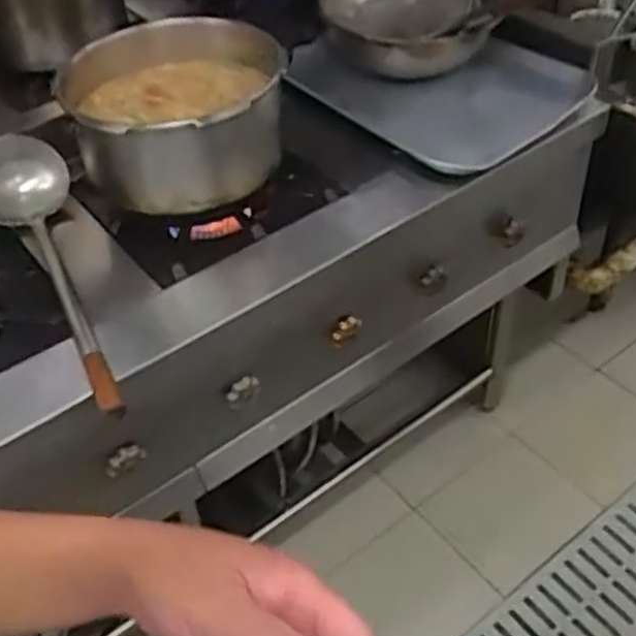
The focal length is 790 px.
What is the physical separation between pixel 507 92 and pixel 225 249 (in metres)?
0.585

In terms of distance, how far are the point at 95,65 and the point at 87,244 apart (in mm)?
256

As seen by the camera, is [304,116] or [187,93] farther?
[304,116]

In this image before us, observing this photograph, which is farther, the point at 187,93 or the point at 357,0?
the point at 357,0

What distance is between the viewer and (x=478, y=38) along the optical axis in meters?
1.167

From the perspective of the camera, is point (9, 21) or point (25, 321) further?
point (9, 21)

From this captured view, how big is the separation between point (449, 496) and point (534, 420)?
11.05 inches

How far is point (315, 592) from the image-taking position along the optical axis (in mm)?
371

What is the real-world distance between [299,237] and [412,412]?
0.849 meters

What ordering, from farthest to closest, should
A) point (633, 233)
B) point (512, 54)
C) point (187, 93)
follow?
1. point (633, 233)
2. point (512, 54)
3. point (187, 93)

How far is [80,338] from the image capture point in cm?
92.0

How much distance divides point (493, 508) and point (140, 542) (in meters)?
1.520

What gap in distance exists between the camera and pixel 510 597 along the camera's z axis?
157.0 cm

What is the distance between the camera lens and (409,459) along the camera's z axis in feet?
6.096

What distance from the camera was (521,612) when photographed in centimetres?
156.0

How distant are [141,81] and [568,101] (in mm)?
666

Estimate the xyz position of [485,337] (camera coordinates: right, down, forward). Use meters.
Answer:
(0.392, 0.044, 1.854)

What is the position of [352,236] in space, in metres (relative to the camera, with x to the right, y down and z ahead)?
(0.051, -0.120, 1.165)

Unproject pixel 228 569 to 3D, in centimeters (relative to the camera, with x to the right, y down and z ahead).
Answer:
(-4.1, 11.4, 36.2)

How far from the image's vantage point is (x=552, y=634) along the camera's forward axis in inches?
60.47

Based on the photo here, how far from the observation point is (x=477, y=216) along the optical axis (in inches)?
50.80

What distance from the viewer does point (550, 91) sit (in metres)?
1.326

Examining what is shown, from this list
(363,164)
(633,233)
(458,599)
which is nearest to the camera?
(363,164)
